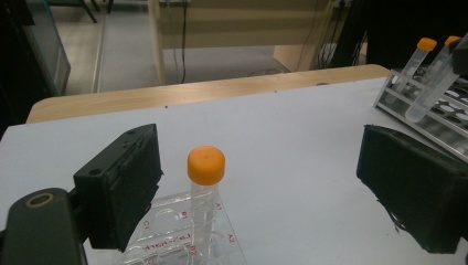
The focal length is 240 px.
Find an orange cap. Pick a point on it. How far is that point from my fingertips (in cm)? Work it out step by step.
Where the fingertips would meet: pixel (255, 136), depth ≈ 11.2 cm
Orange cap: pixel (205, 160), depth ≈ 12.9 cm
Ahead = object depth - fingertip depth = 12.9 - 11.2 = 1.7 cm
Right of the fingertips ≈ -2.5 cm
Down from the fingertips ≈ 1.3 cm
Total distance = sqrt(ahead^2 + right^2 + down^2) = sqrt(1.7^2 + (-2.5)^2 + 1.3^2) = 3.3 cm
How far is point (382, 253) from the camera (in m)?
0.22
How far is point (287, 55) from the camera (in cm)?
212.7
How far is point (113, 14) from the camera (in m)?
3.16
